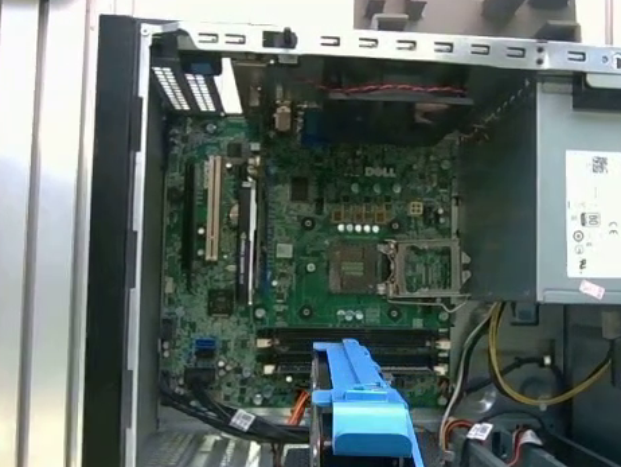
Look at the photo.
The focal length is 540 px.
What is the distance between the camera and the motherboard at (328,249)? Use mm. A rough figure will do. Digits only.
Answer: 453
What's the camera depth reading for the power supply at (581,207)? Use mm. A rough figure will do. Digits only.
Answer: 322
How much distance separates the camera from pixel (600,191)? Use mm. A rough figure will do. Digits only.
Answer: 324
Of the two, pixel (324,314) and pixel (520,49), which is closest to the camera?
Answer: pixel (520,49)
